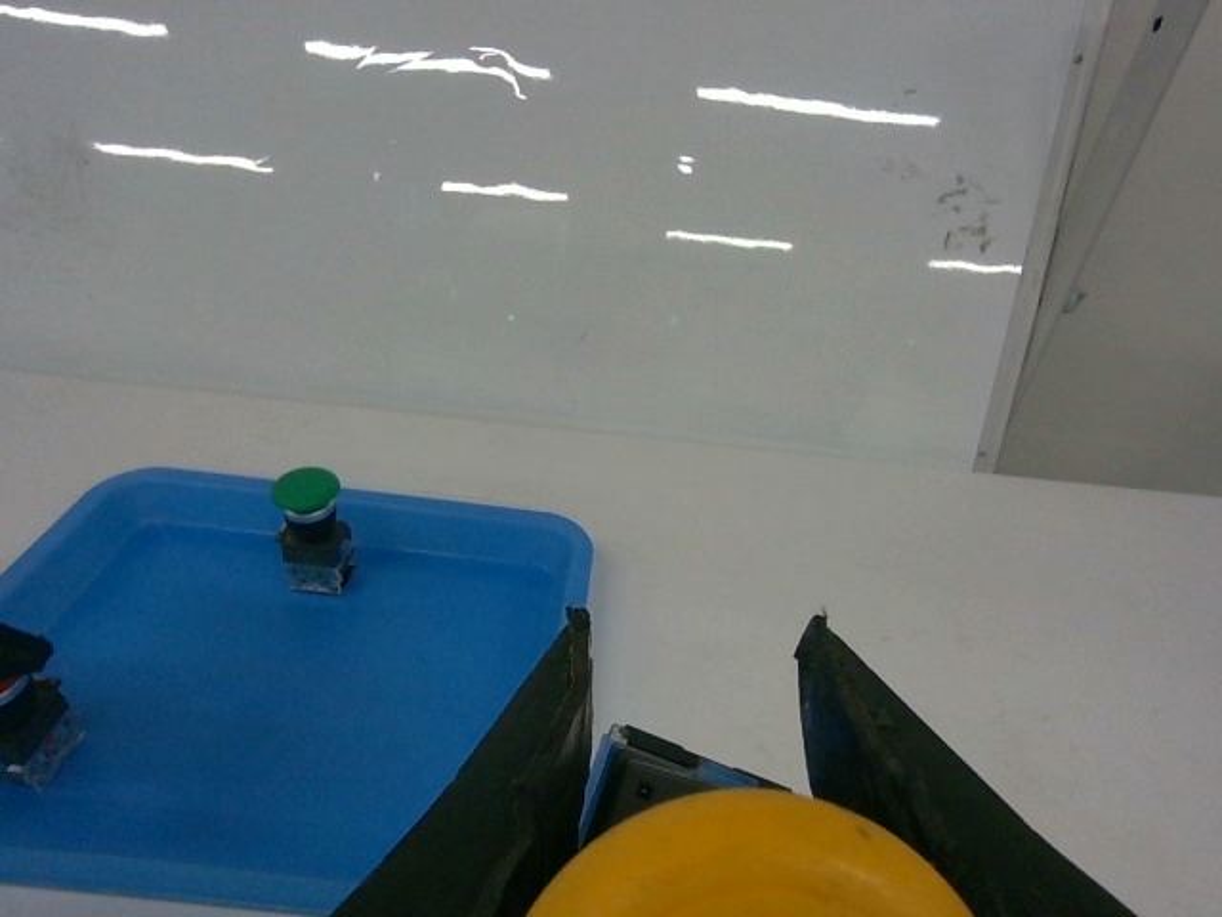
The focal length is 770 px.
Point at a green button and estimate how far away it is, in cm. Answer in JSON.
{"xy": [302, 491], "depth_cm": 43.7}
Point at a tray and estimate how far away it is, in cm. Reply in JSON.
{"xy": [277, 730], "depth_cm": 40.0}
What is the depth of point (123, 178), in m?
0.607
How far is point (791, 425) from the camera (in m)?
0.678
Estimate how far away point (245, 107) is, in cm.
58.6
